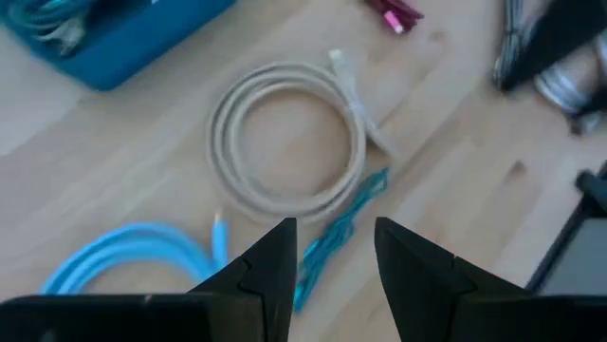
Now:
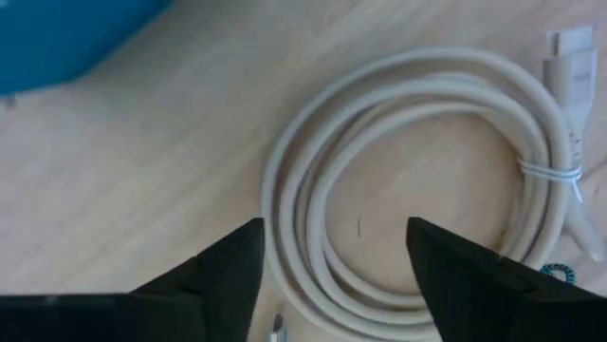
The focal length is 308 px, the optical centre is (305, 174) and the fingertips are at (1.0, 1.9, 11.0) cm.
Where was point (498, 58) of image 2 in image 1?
[307, 63]
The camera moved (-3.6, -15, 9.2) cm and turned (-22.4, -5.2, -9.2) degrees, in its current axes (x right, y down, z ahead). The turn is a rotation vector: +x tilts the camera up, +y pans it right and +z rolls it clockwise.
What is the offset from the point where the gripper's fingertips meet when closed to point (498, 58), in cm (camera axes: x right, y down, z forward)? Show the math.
In image 1: (307, 63)
Lens distortion: small
With the camera's turn undone = (307, 63) rotated by (22.4, 5.2, 9.2) degrees = (374, -102)
Parallax in y = -102 - 58 = -160 px
Pixels from centre = -102 - 174 = -276 px
Depth = (focal length * move down - pixels from centre * move ahead) / parallax = (308 * (-15) - (-276) * 9.2) / (-160) = (-4620 - (-2539.2)) / (-160) = -2080.8 / (-160) = 13.0 cm
Right of the camera = (x - centre x) * depth / focal length = (498 - 305) * 13.0 / 308 = 8.1 cm
Down from the camera = (y - centre y) * depth / focal length = (58 - 174) * 13.0 / 308 = -4.9 cm
From the fingertips = (right, down, depth) - fingertips = (8.1, -4.9, 13.0) - (1.0, 1.9, 11.0) = (7.1, -6.8, 2.0) cm
Between the fingers? no
